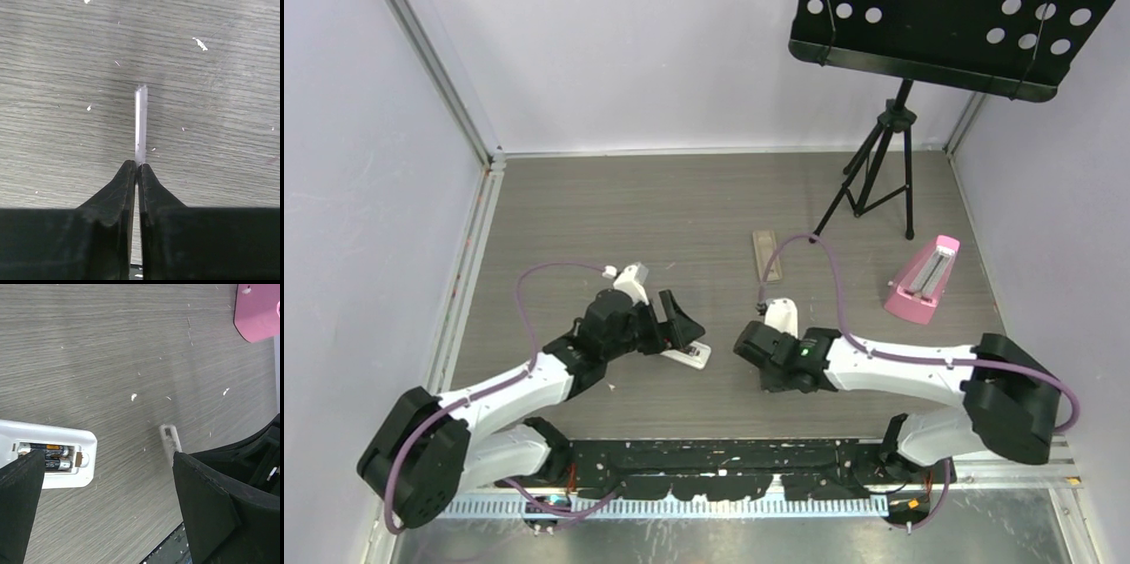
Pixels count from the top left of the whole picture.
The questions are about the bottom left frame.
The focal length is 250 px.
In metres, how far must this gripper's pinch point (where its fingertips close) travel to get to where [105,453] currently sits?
0.106

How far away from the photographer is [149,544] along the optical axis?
309 mm

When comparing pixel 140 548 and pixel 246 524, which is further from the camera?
pixel 140 548

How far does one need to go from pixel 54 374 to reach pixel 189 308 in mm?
238

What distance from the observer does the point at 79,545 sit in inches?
9.09

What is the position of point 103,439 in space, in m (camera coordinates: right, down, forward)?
(-0.037, 0.015, 0.249)

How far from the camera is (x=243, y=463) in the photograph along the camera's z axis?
23.9cm

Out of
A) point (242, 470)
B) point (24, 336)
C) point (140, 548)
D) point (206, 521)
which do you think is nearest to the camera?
point (206, 521)

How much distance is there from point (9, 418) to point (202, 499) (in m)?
0.148

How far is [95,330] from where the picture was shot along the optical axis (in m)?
0.238

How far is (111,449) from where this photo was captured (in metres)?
0.257

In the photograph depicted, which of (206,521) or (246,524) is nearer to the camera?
(246,524)

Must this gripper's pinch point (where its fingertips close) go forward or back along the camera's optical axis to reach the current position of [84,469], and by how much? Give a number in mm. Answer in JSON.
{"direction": "forward", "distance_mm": 60}

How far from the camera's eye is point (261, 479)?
0.229 metres

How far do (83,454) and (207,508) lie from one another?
5.12 inches

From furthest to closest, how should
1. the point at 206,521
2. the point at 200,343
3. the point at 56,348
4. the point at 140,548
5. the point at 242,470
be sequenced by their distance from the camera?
1. the point at 200,343
2. the point at 140,548
3. the point at 242,470
4. the point at 56,348
5. the point at 206,521

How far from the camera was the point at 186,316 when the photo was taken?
35.3 centimetres

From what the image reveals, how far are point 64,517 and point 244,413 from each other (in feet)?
1.375

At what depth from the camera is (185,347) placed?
1.162ft

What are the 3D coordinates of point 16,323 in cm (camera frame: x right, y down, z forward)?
(-9.3, -7.6, 18.1)

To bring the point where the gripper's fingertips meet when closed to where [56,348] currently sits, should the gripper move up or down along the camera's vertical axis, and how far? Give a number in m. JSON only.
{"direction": "up", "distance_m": 0.082}

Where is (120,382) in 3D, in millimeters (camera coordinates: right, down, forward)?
(-21, -43, 264)

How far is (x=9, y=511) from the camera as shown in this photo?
0.093 meters

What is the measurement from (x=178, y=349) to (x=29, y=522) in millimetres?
288

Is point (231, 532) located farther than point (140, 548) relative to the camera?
No

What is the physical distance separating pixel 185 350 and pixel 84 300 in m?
0.169

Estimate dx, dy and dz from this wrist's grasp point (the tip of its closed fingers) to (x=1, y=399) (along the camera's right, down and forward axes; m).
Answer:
(-0.082, -0.037, 0.026)
